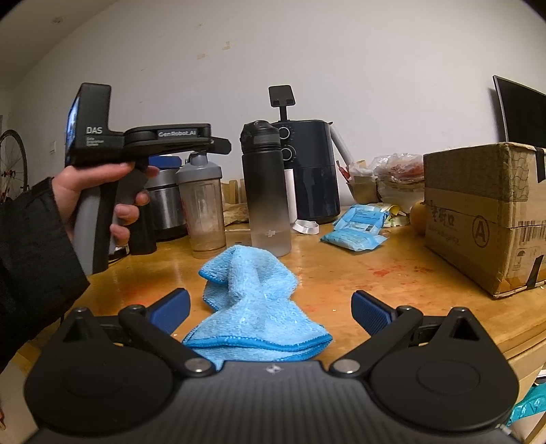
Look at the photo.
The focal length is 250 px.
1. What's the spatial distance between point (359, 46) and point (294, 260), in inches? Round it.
43
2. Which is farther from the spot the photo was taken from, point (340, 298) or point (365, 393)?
point (340, 298)
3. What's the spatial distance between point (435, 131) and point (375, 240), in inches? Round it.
36
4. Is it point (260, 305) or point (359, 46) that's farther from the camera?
point (359, 46)
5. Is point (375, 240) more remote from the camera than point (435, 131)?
no
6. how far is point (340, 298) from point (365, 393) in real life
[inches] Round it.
10
